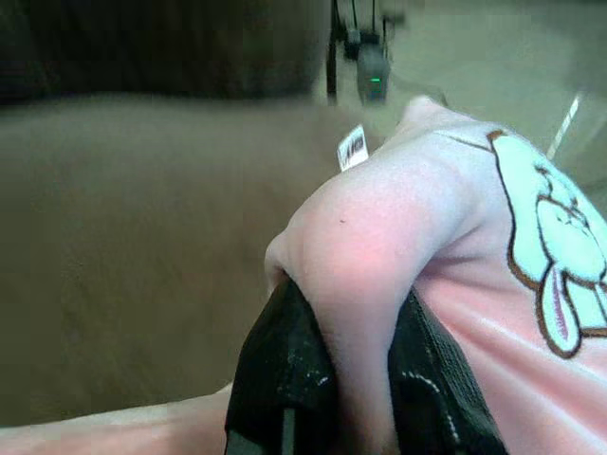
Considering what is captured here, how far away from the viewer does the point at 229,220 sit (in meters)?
0.27

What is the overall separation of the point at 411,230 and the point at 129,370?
0.569ft

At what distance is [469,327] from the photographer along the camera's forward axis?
0.323 ft

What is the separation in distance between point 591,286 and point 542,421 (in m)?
0.05

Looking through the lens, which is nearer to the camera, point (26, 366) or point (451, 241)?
point (451, 241)

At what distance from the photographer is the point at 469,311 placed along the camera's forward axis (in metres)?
0.10

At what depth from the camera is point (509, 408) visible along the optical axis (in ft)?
0.31

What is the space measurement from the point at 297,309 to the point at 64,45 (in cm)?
47.3

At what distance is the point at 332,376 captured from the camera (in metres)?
0.06

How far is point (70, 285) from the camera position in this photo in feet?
0.72

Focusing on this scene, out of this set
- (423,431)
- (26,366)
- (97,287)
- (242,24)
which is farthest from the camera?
(242,24)

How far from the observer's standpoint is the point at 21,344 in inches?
7.60

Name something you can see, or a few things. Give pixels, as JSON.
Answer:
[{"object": "small white tag", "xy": [351, 146]}]

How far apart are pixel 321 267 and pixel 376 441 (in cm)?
2.9

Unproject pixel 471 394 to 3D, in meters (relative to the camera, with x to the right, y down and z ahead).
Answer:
(0.026, 0.026, 0.061)

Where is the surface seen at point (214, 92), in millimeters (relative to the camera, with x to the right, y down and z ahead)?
(-95, -141, 399)

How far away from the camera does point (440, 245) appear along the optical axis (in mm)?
81

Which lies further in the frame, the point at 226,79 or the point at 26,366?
the point at 226,79
